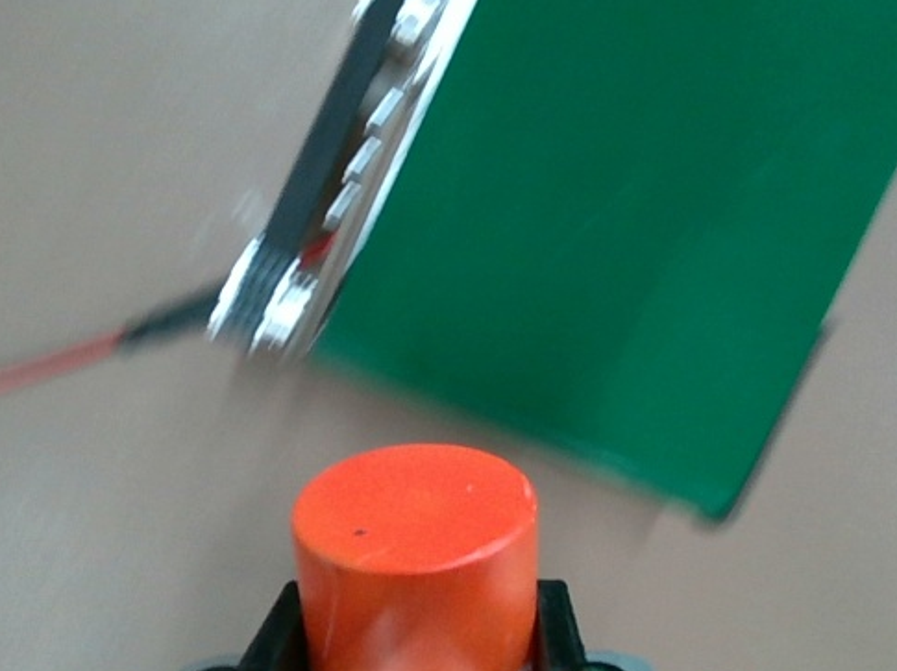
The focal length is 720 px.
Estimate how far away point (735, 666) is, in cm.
33.8
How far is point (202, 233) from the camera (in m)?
0.253
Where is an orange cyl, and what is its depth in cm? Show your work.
Location: (415, 535)
Edges: (304, 613), (535, 613)
Apparent size = 535 - 304 = 231 px
Physical size ≈ 4.2 cm
Depth = focal length * physical size / apparent size = 720 * 4.2 / 231 = 13.1 cm
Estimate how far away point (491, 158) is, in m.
0.204
